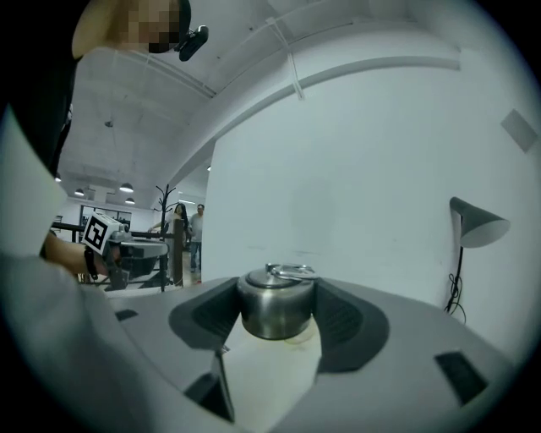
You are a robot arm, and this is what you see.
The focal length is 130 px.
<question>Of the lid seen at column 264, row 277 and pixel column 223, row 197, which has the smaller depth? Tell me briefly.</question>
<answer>The lid seen at column 264, row 277 is nearer the lens.</answer>
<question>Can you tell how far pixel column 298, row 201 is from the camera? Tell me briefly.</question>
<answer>Roughly 60.8 centimeters from the viewpoint.</answer>
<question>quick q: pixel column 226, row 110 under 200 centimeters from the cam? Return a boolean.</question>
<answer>true</answer>
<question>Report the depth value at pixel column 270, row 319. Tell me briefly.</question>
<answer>The depth is 7.4 centimeters.</answer>
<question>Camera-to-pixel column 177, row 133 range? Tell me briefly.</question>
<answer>The depth is 281.4 centimeters.</answer>
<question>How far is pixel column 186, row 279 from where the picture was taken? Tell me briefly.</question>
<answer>Close to 224.5 centimeters.</answer>
